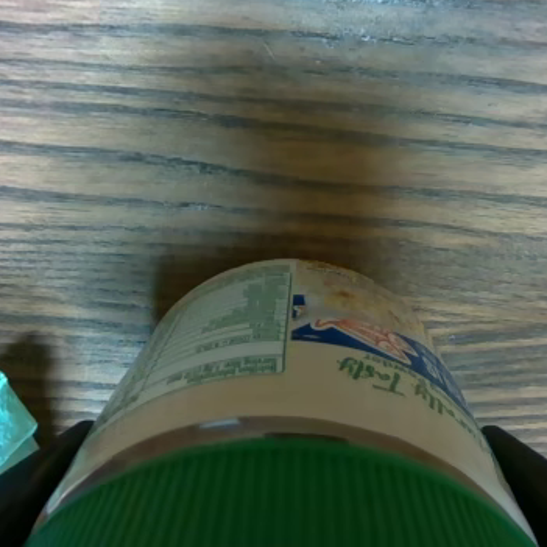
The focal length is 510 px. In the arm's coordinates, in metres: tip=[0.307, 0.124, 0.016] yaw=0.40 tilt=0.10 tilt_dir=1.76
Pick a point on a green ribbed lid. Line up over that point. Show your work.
Green ribbed lid: pixel (265, 491)
Where the gripper would land: (292, 380)
Offset right in the picture ~ -0.004 m
Offset up in the picture ~ 0.021 m (measured parallel to the ground, though from here the point appears below the landing spot)
Picture right, in the arm's axes = (cos(yaw), sin(yaw)) = (cos(0.40), sin(0.40)) = (0.921, 0.389)
Picture up, in the arm's axes = (-sin(yaw), cos(yaw)) = (-0.389, 0.921)
Move = offset right * picture right + offset up * picture up = -0.004 * (0.921, 0.389) + 0.021 * (-0.389, 0.921) = (-0.012, 0.018) m
Target = tip + move = (0.307, 0.124) + (-0.012, 0.018) = (0.295, 0.142) m
Distance to move = sqrt((-0.012)**2 + 0.018**2) = 0.022 m
Lined up before the move (within 0.02 m)? 0.022 >= 0.02, so no
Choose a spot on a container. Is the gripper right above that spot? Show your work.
Container: pixel (287, 435)
Where the gripper would land: (292, 380)
Offset right in the picture ~ -0.001 m
Offset up in the picture ~ 0.023 m (measured parallel to the ground, though from here the point appears below the landing spot)
Picture right, in the arm's axes = (cos(yaw), sin(yaw)) = (cos(0.40), sin(0.40)) = (0.921, 0.389)
Picture up, in the arm's axes = (-sin(yaw), cos(yaw)) = (-0.389, 0.921)
Move = offset right * picture right + offset up * picture up = -0.001 * (0.921, 0.389) + 0.023 * (-0.389, 0.921) = (-0.010, 0.021) m
Target = tip + move = (0.307, 0.124) + (-0.010, 0.021) = (0.297, 0.145) m
Distance to move = sqrt((-0.010)**2 + 0.021**2) = 0.023 m
Lined up (within 0.02 m)? 0.023 >= 0.02, so no
